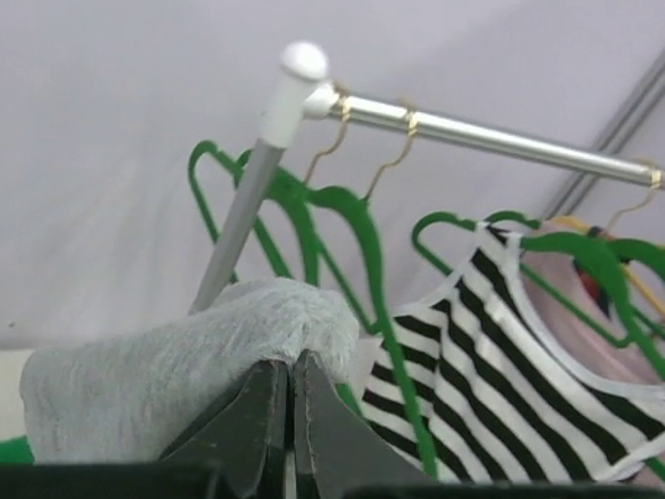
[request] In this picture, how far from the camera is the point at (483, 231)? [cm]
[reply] 64.2 cm
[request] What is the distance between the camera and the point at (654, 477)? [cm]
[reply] 53.3 cm
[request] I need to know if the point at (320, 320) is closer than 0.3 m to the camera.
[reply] yes
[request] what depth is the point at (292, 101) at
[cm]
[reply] 35.3 cm
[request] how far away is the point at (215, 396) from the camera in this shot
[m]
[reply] 0.144 m
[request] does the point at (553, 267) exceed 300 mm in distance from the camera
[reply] yes
